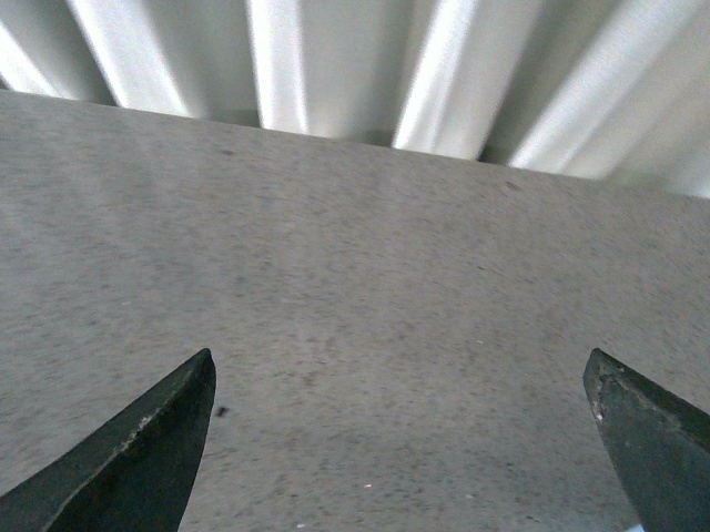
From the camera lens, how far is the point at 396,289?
363mm

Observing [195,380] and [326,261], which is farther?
[326,261]

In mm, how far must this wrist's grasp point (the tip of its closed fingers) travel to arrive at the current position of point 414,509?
220

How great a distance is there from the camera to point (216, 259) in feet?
1.203

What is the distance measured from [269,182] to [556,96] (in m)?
0.262

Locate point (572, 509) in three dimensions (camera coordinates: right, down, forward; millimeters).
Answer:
(141, 153, 284)

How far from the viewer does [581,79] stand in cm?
34.1

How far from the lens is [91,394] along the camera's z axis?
30.3cm

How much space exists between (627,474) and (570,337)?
28.9 centimetres

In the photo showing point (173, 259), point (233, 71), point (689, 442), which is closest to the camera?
point (689, 442)

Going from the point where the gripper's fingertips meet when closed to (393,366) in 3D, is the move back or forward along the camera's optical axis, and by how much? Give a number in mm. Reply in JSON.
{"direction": "forward", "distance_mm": 226}

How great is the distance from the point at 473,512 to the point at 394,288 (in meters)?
0.168

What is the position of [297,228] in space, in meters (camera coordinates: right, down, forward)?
(-0.050, -0.038, 0.390)

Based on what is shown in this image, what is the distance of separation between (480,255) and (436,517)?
21.0 centimetres

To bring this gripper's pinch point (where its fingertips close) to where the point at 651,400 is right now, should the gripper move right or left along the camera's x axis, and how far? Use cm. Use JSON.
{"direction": "right", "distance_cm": 4.5}

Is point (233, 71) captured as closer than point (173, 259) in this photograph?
No

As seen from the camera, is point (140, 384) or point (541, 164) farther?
point (541, 164)

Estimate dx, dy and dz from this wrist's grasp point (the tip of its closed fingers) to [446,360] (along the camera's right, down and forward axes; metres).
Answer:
(0.060, 0.045, 0.231)

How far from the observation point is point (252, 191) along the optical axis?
1.342ft

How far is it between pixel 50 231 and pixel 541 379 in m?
0.417

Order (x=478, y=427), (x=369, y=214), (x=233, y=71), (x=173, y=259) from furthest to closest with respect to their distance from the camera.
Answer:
(x=233, y=71) → (x=369, y=214) → (x=173, y=259) → (x=478, y=427)

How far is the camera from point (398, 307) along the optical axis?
13.93 inches

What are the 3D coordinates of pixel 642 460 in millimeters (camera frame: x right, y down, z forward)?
(54, 35, 82)

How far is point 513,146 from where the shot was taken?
0.441m

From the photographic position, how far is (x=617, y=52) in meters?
0.312

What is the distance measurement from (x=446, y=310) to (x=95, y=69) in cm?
43.1

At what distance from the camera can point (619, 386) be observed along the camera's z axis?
8.8 centimetres
